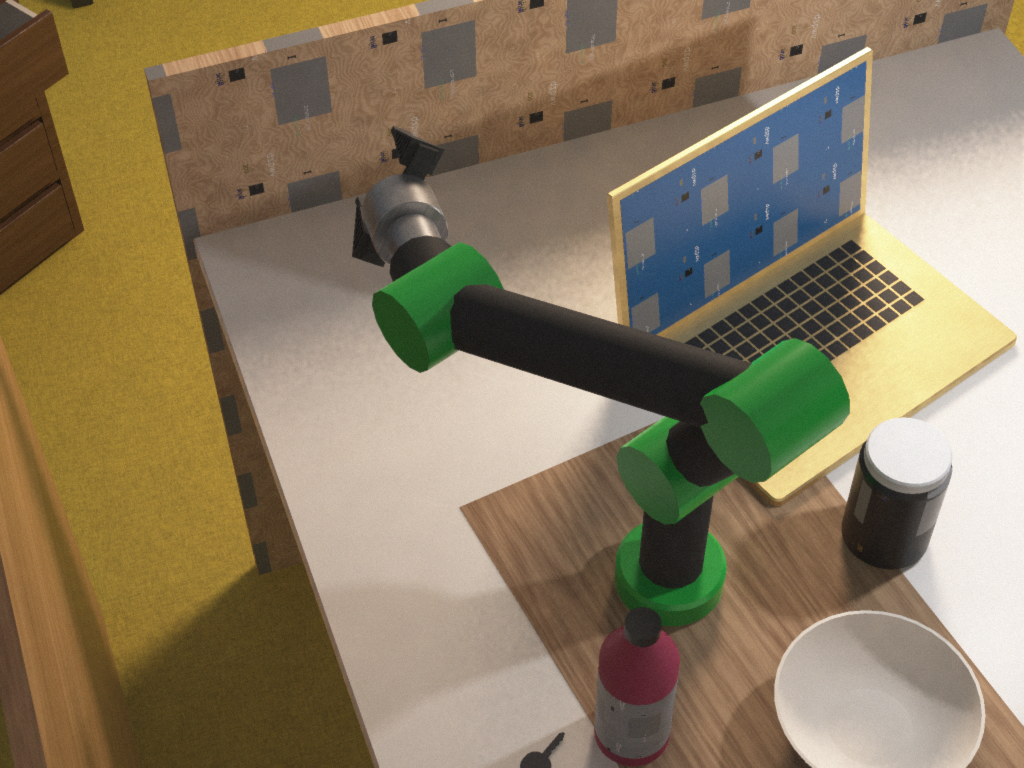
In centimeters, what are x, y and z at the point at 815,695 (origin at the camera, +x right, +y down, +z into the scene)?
(27.3, 28.0, 154.2)

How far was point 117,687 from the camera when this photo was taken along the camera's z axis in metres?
2.249

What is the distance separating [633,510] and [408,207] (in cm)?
38.3

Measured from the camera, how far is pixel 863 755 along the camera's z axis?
4.954 feet

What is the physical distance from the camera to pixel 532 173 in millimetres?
1976

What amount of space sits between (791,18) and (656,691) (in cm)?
91.6

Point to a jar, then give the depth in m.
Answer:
(897, 493), 1.541 m

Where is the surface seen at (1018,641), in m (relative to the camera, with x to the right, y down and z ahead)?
(0.469, 0.238, 1.587)

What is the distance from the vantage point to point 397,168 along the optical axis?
194.5cm

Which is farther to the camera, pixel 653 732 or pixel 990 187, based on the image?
pixel 990 187

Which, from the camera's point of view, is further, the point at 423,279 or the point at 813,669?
the point at 813,669

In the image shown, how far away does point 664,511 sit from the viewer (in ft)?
4.787

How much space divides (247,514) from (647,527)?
93.5 cm

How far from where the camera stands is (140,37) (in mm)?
3193

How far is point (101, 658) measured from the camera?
6.834ft

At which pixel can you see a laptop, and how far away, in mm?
[796,264], 1867 mm

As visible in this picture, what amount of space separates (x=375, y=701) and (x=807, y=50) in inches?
38.03

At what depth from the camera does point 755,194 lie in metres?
1.774

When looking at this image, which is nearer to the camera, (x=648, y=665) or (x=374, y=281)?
(x=648, y=665)
